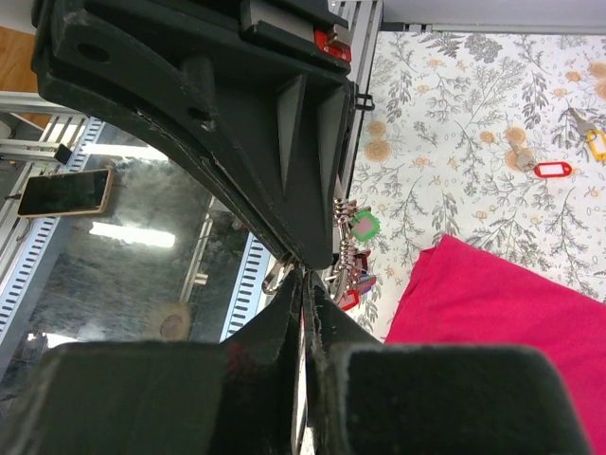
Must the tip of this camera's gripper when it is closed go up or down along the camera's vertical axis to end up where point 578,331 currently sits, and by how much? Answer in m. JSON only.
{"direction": "down", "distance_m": 0.096}

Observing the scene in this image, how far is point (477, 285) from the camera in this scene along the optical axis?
450 mm

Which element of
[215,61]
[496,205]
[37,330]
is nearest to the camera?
[215,61]

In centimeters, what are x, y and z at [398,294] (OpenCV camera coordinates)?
(12.0, 8.1, 48.3)

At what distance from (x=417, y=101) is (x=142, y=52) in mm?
563

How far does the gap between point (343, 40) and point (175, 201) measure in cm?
50.5

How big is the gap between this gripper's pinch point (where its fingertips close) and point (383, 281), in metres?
0.36

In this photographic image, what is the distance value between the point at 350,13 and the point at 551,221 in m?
0.50

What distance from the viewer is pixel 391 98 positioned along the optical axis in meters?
0.60

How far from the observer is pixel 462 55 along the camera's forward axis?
24.04 inches

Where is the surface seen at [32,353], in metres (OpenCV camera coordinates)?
(-0.399, 0.177, 0.535)

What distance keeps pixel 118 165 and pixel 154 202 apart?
11.3 cm

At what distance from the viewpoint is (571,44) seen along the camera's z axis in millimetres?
586

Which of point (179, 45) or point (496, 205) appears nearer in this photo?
point (179, 45)

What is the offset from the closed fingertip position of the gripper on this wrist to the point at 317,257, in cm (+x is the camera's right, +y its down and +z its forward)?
(0.5, -0.8, 0.6)

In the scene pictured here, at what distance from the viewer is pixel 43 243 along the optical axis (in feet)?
1.97

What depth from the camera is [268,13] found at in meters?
0.12

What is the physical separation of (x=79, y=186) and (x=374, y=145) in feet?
1.63

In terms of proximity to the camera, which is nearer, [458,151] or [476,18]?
[458,151]

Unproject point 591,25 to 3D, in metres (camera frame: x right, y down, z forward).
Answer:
(0.465, -0.337, 0.600)

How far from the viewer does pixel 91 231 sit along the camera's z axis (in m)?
0.60

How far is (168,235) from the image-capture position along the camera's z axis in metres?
0.57

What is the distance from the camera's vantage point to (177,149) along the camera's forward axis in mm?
138

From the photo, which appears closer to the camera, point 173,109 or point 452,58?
point 173,109

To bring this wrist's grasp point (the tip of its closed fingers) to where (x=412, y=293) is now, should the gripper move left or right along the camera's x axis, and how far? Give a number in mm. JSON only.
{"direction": "right", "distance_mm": 135}

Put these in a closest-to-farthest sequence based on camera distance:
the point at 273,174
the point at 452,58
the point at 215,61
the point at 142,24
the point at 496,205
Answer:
the point at 142,24 → the point at 215,61 → the point at 273,174 → the point at 496,205 → the point at 452,58

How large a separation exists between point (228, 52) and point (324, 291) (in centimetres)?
8.2
